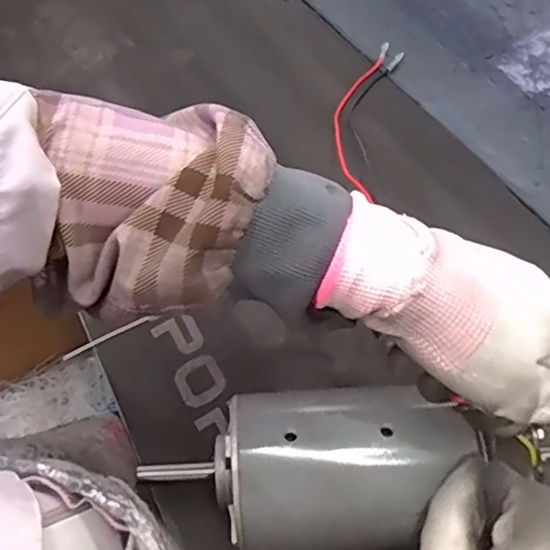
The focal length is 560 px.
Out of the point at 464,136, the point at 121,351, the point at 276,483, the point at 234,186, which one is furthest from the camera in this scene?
the point at 464,136

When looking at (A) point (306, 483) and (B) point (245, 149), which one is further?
(A) point (306, 483)

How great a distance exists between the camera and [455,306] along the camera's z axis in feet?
0.78

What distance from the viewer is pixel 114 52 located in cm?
55.3

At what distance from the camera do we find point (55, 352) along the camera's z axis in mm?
1060

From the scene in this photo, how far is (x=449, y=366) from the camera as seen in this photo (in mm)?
246

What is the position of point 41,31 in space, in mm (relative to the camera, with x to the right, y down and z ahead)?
(-265, -275, 581)

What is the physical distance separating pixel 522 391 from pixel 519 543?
0.178 ft

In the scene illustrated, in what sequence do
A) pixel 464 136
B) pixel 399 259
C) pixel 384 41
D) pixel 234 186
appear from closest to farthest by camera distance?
pixel 234 186
pixel 399 259
pixel 464 136
pixel 384 41

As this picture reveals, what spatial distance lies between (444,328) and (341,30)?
0.42 metres

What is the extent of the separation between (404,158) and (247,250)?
0.30 meters

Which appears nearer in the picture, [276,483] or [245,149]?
[245,149]

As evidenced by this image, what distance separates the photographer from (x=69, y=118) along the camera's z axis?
0.22m

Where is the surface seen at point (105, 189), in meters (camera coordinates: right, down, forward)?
(-0.069, -0.035, 0.221)

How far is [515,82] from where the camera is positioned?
54.2cm

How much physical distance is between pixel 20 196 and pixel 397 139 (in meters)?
0.37

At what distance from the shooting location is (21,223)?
0.21m

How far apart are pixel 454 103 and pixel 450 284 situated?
0.34 metres

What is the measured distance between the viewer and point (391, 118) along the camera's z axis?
0.51m

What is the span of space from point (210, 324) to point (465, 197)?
23.3 centimetres

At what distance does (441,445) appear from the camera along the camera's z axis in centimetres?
31.2

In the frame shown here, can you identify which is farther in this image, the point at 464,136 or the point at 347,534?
the point at 464,136

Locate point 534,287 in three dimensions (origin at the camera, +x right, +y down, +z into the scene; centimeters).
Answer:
(11.5, 0.3, 26.7)
